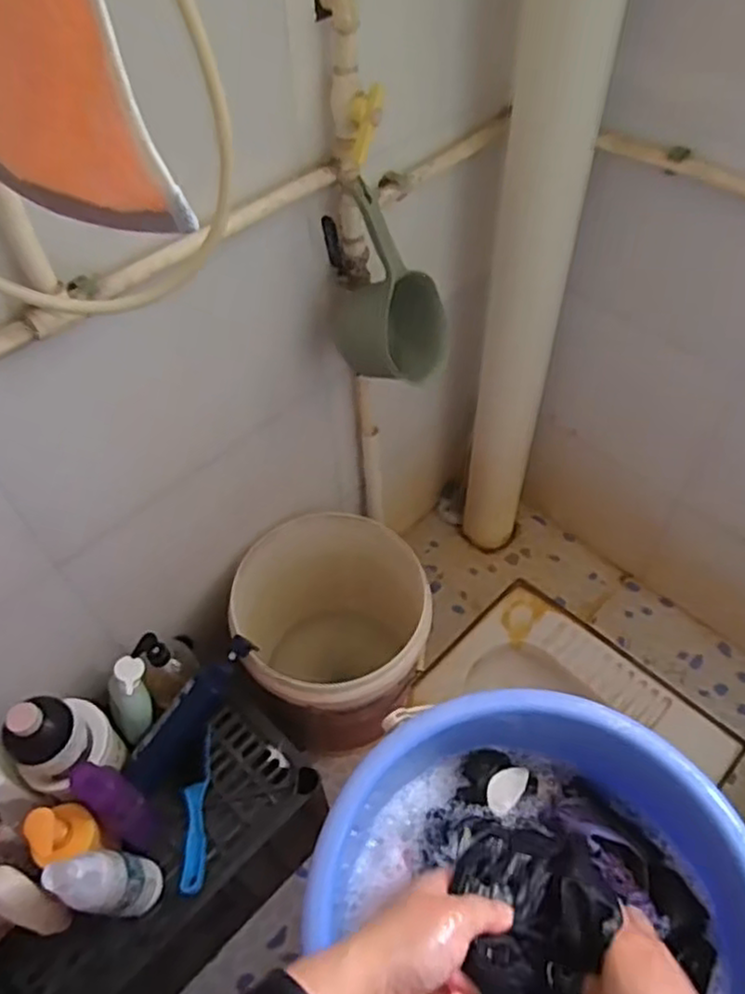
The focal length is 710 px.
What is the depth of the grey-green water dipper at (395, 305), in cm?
87.3
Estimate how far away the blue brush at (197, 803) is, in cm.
100.0
